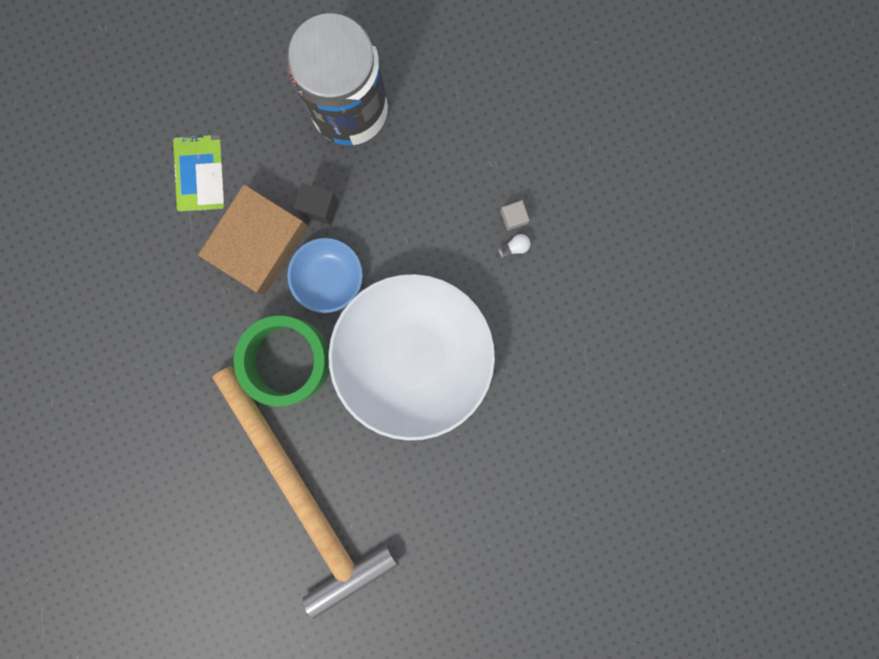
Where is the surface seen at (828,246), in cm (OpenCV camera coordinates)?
(44.8, -9.6, 81.6)

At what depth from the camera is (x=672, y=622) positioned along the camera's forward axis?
2.623ft

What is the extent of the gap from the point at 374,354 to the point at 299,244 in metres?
0.154

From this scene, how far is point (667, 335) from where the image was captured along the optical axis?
0.812m

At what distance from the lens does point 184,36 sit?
826 millimetres

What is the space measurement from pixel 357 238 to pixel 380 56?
0.215 m

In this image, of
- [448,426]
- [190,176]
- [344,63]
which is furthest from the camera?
[190,176]

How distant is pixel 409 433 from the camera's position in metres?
0.771

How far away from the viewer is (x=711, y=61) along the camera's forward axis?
82.4 cm

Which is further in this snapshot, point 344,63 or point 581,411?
point 581,411

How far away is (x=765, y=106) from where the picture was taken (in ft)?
2.698

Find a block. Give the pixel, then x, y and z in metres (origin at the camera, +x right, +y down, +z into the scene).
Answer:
(515, 215), at (0.085, -0.128, 0.793)

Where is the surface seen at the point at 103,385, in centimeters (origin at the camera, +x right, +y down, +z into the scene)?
(-38.5, 6.4, 81.0)

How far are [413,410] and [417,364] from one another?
0.053m

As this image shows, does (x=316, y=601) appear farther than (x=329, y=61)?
Yes

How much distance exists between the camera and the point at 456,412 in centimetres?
78.0

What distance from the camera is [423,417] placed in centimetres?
79.0

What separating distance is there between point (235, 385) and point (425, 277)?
0.244 meters
